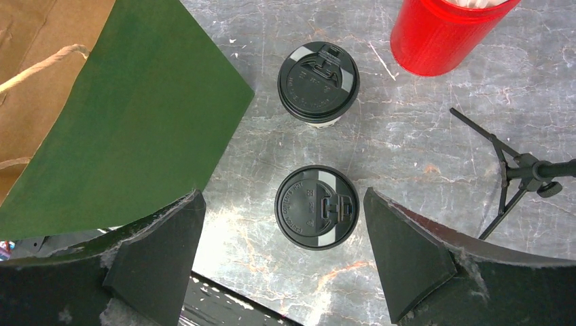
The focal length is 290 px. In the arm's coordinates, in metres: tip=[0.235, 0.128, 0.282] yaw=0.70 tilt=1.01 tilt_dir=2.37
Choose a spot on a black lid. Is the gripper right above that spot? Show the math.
Black lid: at (316, 204)
Spot straight below the gripper: (310, 197)
Error right in the image ≈ 0.008 m
Error up in the image ≈ -0.006 m
Image right, in the arm's axes = (cos(yaw), sin(yaw)) = (cos(0.70), sin(0.70)) = (0.765, 0.644)
Image up, in the arm's axes = (-sin(yaw), cos(yaw)) = (-0.644, 0.765)
Move = error right × image right + error up × image up = 0.008 × (0.765, 0.644) + (-0.006) × (-0.644, 0.765) = (0.010, 0.001) m
New position = tip + move = (0.235, 0.128) + (0.010, 0.001) = (0.245, 0.129) m
Length of the move = √(0.010² + 0.001²) = 0.010 m
Lined up (within 0.02 m)? 0.010 < 0.02, so yes
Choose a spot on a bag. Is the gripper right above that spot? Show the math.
Bag: at (121, 119)
Spot straight below the gripper: (310, 197)
Error right in the image ≈ -0.139 m
Error up in the image ≈ 0.063 m
Image right, in the arm's axes = (cos(yaw), sin(yaw)) = (cos(0.70), sin(0.70)) = (0.765, 0.644)
Image up, in the arm's axes = (-sin(yaw), cos(yaw)) = (-0.644, 0.765)
Move = error right × image right + error up × image up = -0.139 × (0.765, 0.644) + 0.063 × (-0.644, 0.765) = (-0.147, -0.041) m
New position = tip + move = (0.235, 0.128) + (-0.147, -0.041) = (0.088, 0.087) m
Length of the move = √((-0.147)² + (-0.041)²) = 0.153 m
Lined up (within 0.02 m)? 0.153 ≥ 0.02, so no
